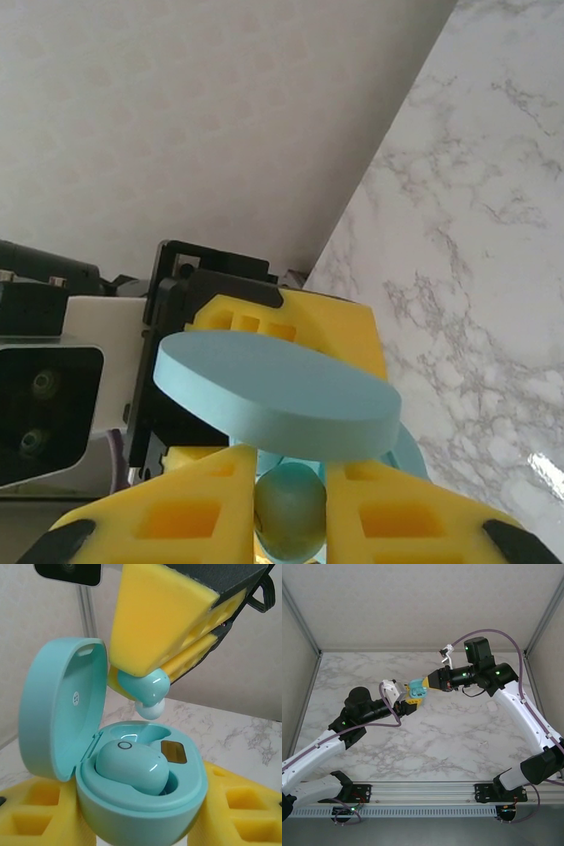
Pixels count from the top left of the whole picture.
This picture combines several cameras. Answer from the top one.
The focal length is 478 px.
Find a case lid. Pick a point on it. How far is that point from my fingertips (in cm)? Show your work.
Where the fingertips would meet: pixel (290, 469), depth ≈ 9.3 cm
Case lid: pixel (276, 399), depth ≈ 8.3 cm
Ahead = object depth − fingertip depth = 8.3 − 9.3 = -1.0 cm
Right of the fingertips ≈ -0.2 cm
Down from the fingertips ≈ -1.6 cm
Straight-line distance = √(ahead² + right² + down²) = √((-1.0)² + (-0.2)² + (-1.6)²) = 1.9 cm
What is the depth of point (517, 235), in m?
0.47
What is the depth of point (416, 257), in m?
0.58
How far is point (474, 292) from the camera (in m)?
0.49
